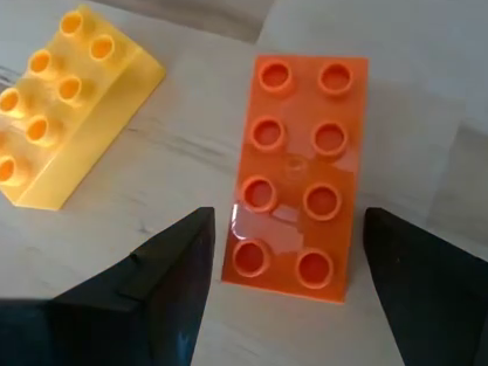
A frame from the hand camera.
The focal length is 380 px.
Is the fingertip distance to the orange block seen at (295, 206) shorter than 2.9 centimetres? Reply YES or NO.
YES
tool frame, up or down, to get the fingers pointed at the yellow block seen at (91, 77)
up
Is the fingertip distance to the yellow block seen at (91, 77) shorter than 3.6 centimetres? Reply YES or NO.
NO
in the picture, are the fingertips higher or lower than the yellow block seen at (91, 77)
lower
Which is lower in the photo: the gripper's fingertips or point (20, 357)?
point (20, 357)
